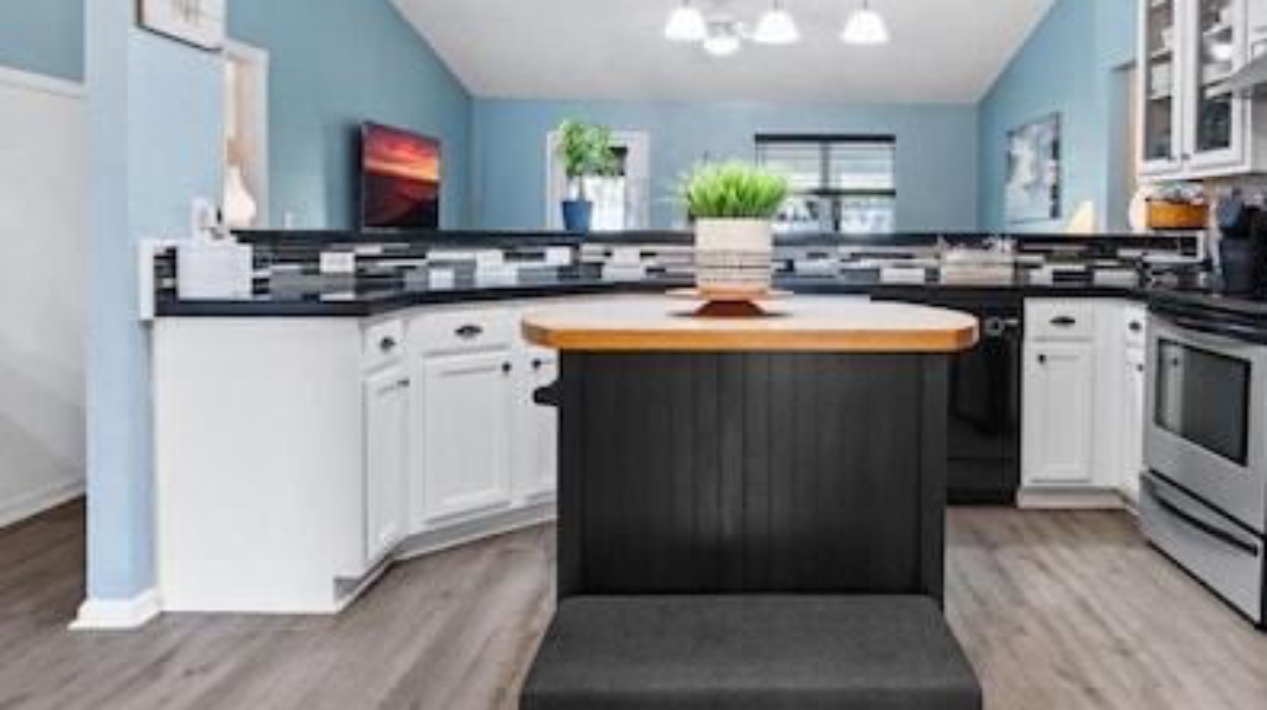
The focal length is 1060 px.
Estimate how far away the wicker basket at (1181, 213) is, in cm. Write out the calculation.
Edges: (1144, 215), (1210, 215)
Real span ~ 28.6 cm
Span in the image = 1210 - 1144 = 66 px
Depth = focal length * real span / span in the image = 1060 * 28.6 / 66 = 459.3 cm
